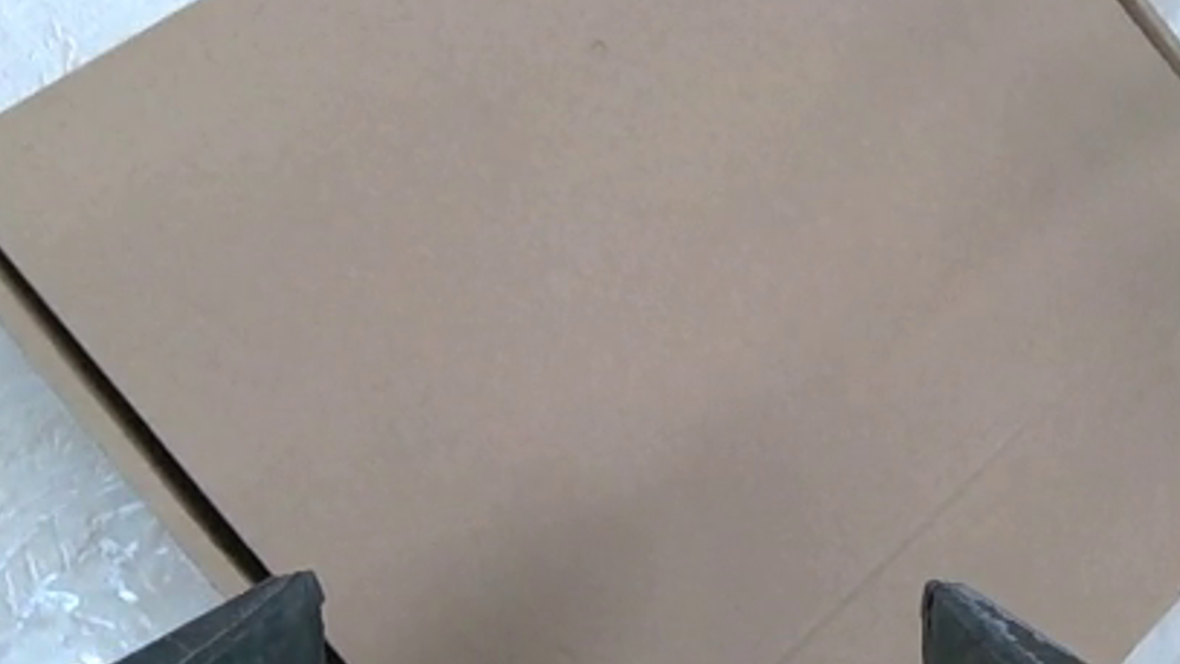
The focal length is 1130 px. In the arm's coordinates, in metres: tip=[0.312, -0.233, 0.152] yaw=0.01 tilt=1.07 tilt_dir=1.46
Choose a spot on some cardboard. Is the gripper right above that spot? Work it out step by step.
Cardboard: pixel (703, 233)
Going straight down, the gripper lands at: (540, 624)
Gap right in the image: about 0.033 m
Gap up in the image: about 0.085 m
Image right, in the arm's axes = (cos(yaw), sin(yaw)) = (cos(0.01), sin(0.01)) = (1.000, 0.010)
Image up, in the arm's axes = (-sin(yaw), cos(yaw)) = (-0.010, 1.000)
Move = gap right * image right + gap up * image up = 0.033 * (1.000, 0.010) + 0.085 * (-0.010, 1.000) = (0.032, 0.085) m
Target = tip + move = (0.312, -0.233) + (0.032, 0.085) = (0.344, -0.148) m
Length of the move = sqrt(0.032^2 + 0.085^2) = 0.091 m
Lined up (within 0.02 m)? 0.091 >= 0.02, so no
